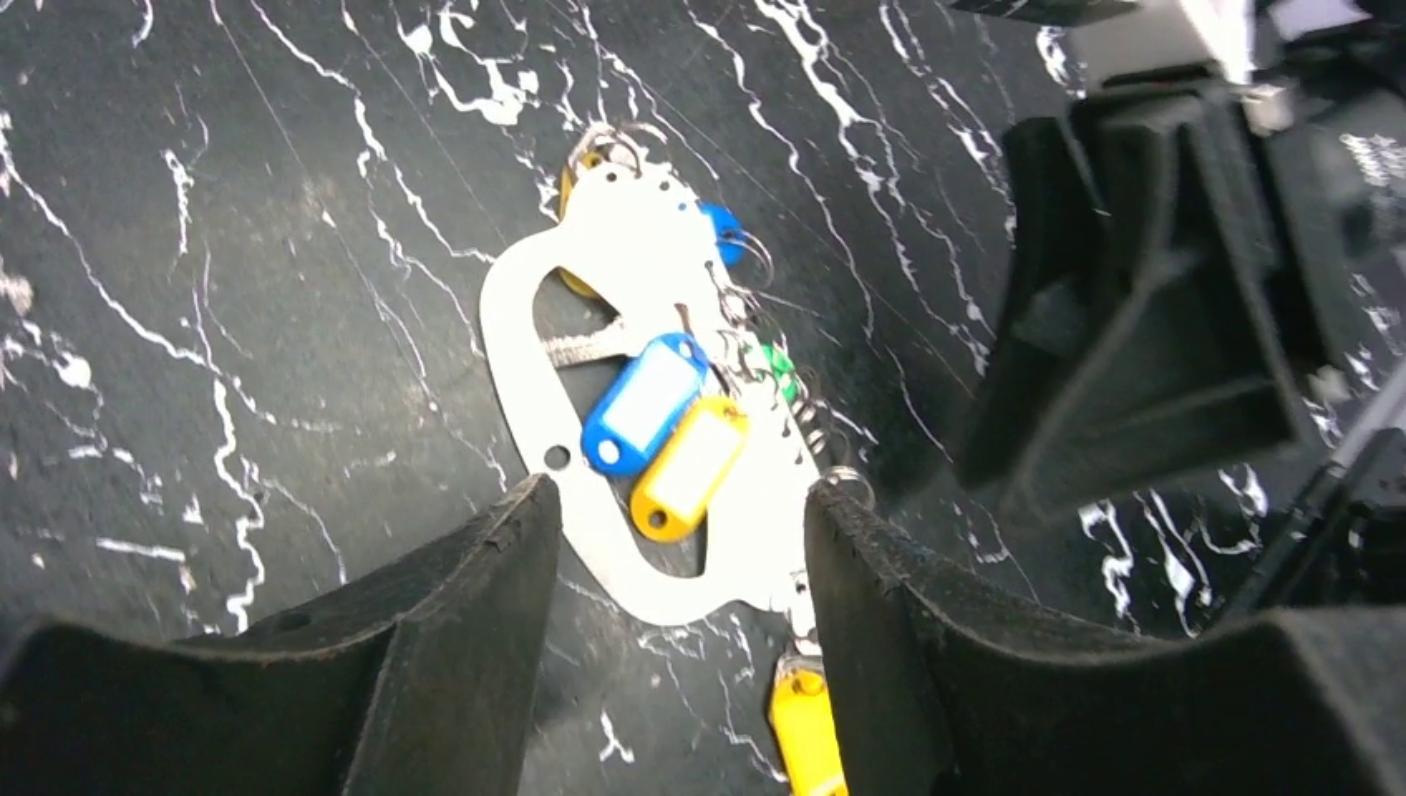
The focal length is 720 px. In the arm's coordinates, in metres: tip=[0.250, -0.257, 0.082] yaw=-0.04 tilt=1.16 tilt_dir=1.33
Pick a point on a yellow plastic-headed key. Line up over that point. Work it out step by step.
Yellow plastic-headed key: pixel (803, 722)
Going straight down, the gripper lands at: (582, 515)
Offset right in the image ≈ 0.072 m
Offset up in the image ≈ -0.061 m
Image right, in the arm's axes = (cos(yaw), sin(yaw)) = (cos(-0.04), sin(-0.04)) = (0.999, -0.040)
Image up, in the arm's axes = (-sin(yaw), cos(yaw)) = (0.040, 0.999)
Move = offset right × image right + offset up × image up = 0.072 × (0.999, -0.040) + (-0.061) × (0.040, 0.999) = (0.069, -0.064) m
Goal = tip + move = (0.250, -0.257) + (0.069, -0.064) = (0.319, -0.321) m
Length of the move = √(0.069² + (-0.064)²) = 0.094 m
Lined up before moving (within 0.02 m)? 0.094 ≥ 0.02, so no
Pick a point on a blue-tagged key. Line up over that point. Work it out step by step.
Blue-tagged key: pixel (632, 422)
Going straight down, the gripper lands at: (582, 515)
Offset right in the image ≈ 0.011 m
Offset up in the image ≈ 0.026 m
Image right, in the arm's axes = (cos(yaw), sin(yaw)) = (cos(-0.04), sin(-0.04)) = (0.999, -0.040)
Image up, in the arm's axes = (-sin(yaw), cos(yaw)) = (0.040, 0.999)
Move = offset right × image right + offset up × image up = 0.011 × (0.999, -0.040) + 0.026 × (0.040, 0.999) = (0.012, 0.026) m
Goal = tip + move = (0.250, -0.257) + (0.012, 0.026) = (0.262, -0.231) m
Length of the move = √(0.012² + 0.026²) = 0.029 m
Lined up before moving (within 0.02 m)? 0.029 ≥ 0.02, so no
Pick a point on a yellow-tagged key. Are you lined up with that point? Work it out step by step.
Yellow-tagged key: pixel (675, 488)
Going straight down, the gripper lands at: (582, 515)
Offset right in the image ≈ 0.026 m
Offset up in the image ≈ 0.008 m
Image right, in the arm's axes = (cos(yaw), sin(yaw)) = (cos(-0.04), sin(-0.04)) = (0.999, -0.040)
Image up, in the arm's axes = (-sin(yaw), cos(yaw)) = (0.040, 0.999)
Move = offset right × image right + offset up × image up = 0.026 × (0.999, -0.040) + 0.008 × (0.040, 0.999) = (0.026, 0.007) m
Goal = tip + move = (0.250, -0.257) + (0.026, 0.007) = (0.276, -0.250) m
Length of the move = √(0.026² + 0.007²) = 0.027 m
Lined up (within 0.02 m)? 0.027 ≥ 0.02, so no
